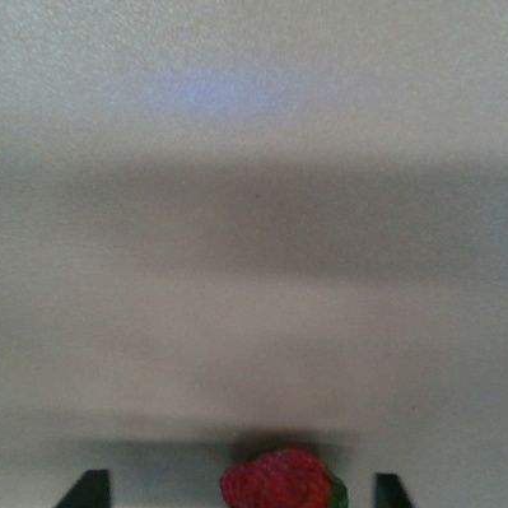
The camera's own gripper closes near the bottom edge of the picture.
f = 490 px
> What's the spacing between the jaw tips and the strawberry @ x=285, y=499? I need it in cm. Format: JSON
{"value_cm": 2.5}
